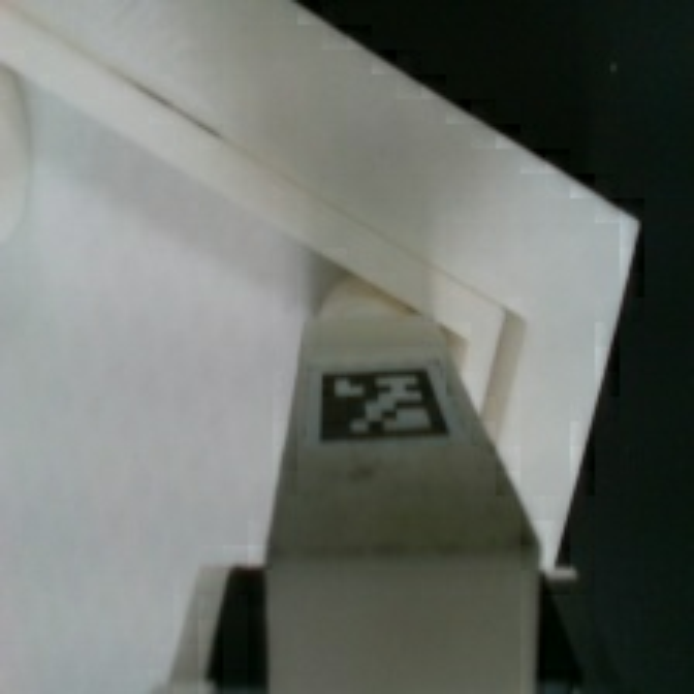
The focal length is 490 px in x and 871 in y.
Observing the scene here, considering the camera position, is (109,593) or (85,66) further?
(109,593)

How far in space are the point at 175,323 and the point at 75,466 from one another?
4.0cm

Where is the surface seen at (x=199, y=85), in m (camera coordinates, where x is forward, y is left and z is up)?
(0.106, 0.033, 0.031)

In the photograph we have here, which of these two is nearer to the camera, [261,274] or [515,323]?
[515,323]

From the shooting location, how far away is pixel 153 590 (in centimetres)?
15.2

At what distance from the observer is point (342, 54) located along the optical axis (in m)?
0.105

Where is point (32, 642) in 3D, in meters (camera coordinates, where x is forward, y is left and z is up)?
(0.154, 0.101, -0.054)

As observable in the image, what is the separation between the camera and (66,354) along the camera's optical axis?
142 mm

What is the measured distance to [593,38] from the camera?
5.18 inches

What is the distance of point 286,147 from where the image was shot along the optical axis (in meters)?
0.108

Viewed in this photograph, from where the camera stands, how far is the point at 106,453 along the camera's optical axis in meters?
0.146

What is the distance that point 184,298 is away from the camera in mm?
140

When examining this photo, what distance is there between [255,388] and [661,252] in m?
0.118

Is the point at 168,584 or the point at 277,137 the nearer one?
the point at 277,137

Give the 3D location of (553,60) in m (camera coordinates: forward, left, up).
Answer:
(0.132, -0.054, 0.043)

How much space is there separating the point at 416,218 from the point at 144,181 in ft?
0.250

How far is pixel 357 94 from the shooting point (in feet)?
0.348

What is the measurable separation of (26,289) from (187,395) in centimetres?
4.8

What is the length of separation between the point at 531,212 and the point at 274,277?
6.9 centimetres

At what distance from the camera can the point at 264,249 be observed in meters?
0.137

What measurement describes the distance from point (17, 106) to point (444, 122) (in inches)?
4.35
